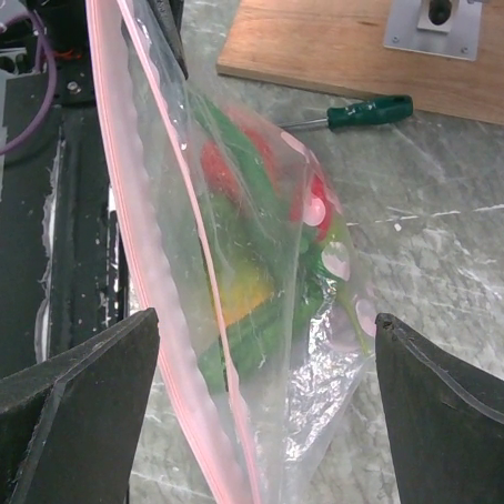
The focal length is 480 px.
> In this picture, how far from the camera is the green-handled screwdriver?
approximately 48.0 centimetres
> For alignment with the green-handled screwdriver, is a left correction of the hand required? Return a boolean.
false
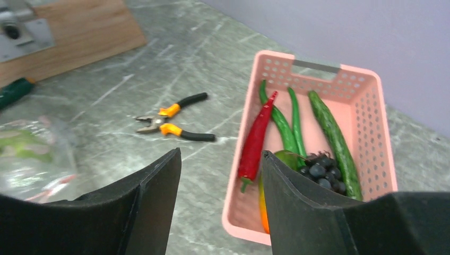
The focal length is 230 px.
> In this picture, how far from the camera is the red pepper?
approximately 36.0 centimetres
> For alignment with the pink basket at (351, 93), is a left correction of the hand required? Return a boolean.
false
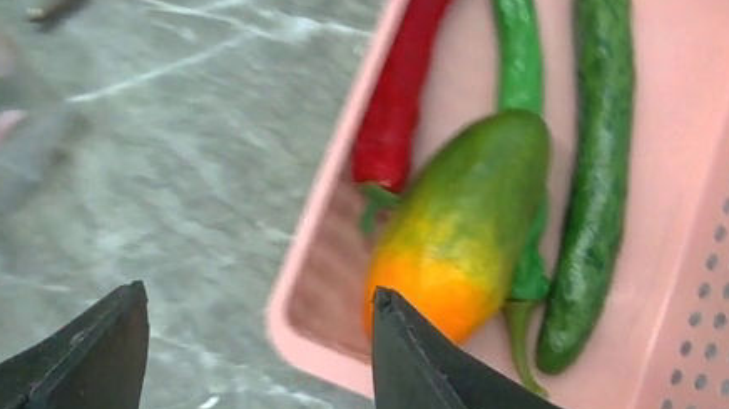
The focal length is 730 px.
> In this picture, how far from the camera is the green vegetable at (592, 234)?
approximately 33.9 centimetres
> For alignment with the green vegetable at (592, 234), is a left correction of the hand required? Return a boolean.
false
